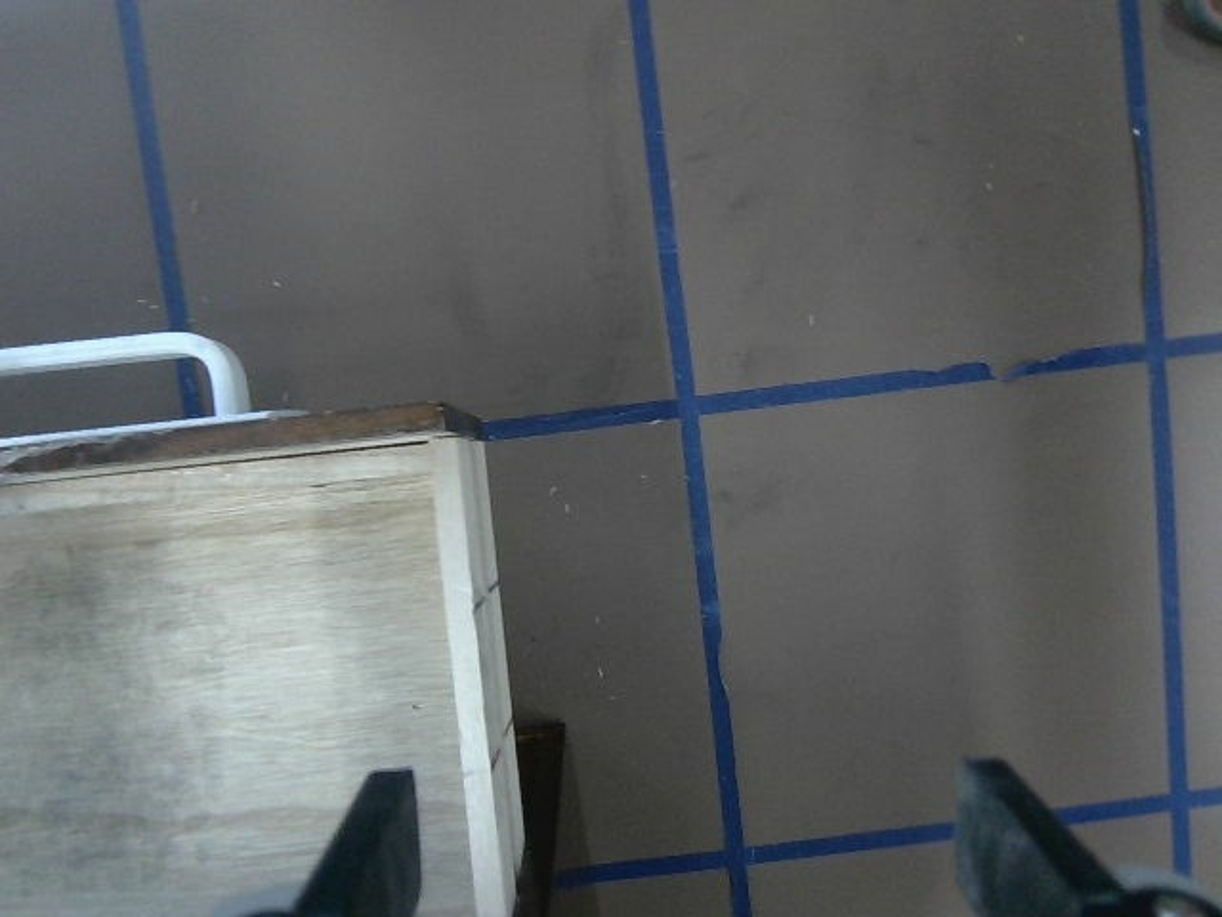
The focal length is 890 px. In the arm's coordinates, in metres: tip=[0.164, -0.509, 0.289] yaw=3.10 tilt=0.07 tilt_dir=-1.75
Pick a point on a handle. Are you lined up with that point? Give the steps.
Handle: at (172, 344)
Where the gripper would land: (638, 554)
Error right in the picture: about -0.156 m
Error up in the picture: about 0.095 m
Picture right, in the arm's axes = (cos(yaw), sin(yaw)) = (cos(3.10), sin(3.10)) = (-0.999, 0.042)
Picture up, in the arm's axes = (-sin(yaw), cos(yaw)) = (-0.042, -0.999)
Move = error right * picture right + error up * picture up = -0.156 * (-0.999, 0.042) + 0.095 * (-0.042, -0.999) = (0.152, -0.101) m
New position = tip + move = (0.164, -0.509) + (0.152, -0.101) = (0.316, -0.610) m
Distance to move = sqrt(0.152^2 + (-0.101)^2) = 0.182 m
Lined up (within 0.02 m)? 0.182 >= 0.02, so no
